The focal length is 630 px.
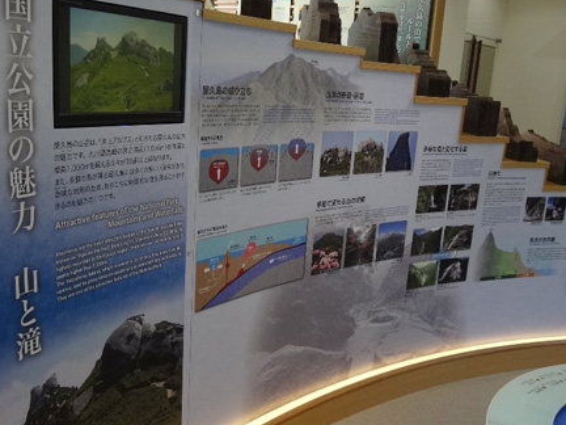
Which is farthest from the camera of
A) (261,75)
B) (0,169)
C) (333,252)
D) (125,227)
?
(333,252)

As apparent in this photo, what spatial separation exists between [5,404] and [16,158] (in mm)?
727

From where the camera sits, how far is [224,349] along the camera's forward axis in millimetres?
2792

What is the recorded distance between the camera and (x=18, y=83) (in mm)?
1744

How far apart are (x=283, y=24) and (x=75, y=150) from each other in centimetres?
113

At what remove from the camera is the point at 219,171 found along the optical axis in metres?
2.56

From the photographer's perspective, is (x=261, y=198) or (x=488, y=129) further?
(x=488, y=129)

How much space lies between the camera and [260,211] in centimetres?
282

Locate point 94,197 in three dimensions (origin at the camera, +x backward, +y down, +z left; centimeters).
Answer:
(-205, -5, 60)

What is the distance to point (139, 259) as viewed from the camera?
2.28 m

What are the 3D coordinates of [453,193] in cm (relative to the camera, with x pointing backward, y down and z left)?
(-371, -11, -101)

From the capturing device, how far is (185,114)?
7.66 ft

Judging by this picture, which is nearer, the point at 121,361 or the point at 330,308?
the point at 121,361

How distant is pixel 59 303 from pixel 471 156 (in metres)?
2.56

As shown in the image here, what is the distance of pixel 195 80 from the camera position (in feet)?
7.74

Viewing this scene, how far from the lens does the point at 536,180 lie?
3.98 m

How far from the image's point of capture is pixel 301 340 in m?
3.21

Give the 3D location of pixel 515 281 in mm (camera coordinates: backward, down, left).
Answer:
(-4095, 450, -1521)

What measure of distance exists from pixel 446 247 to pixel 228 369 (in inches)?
64.0

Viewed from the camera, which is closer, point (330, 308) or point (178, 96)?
point (178, 96)

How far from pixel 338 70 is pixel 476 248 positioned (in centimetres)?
159

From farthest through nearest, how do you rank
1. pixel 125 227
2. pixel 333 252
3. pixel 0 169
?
pixel 333 252 → pixel 125 227 → pixel 0 169

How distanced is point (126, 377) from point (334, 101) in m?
1.55
